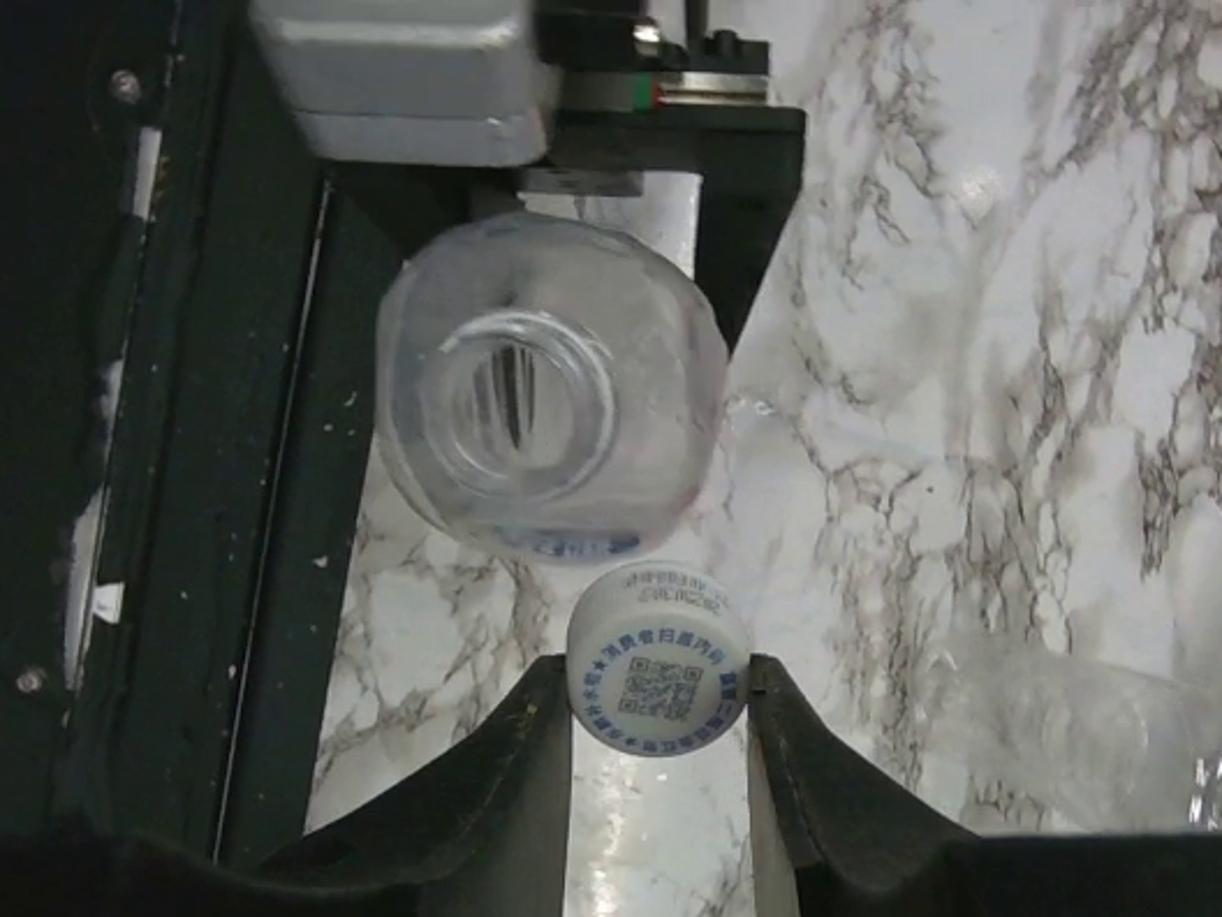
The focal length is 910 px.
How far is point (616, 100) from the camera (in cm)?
18.3
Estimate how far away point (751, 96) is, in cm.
18.9
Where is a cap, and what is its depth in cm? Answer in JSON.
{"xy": [656, 640], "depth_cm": 13.3}
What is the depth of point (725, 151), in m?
0.187
